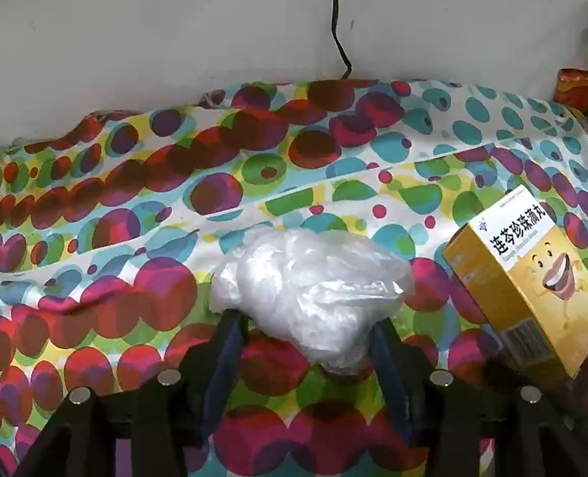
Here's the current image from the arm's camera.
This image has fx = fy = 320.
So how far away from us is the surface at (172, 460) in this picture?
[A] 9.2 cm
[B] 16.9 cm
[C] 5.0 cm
[C] 5.0 cm

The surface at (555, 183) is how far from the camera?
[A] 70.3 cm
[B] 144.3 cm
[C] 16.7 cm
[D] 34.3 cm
[C] 16.7 cm

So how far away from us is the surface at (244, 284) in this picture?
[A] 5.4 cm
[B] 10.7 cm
[B] 10.7 cm

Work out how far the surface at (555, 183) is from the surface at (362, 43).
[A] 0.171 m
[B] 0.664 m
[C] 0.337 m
[A] 0.171 m

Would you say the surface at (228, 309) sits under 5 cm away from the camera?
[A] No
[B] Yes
[A] No

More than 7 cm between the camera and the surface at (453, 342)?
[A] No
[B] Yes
[B] Yes

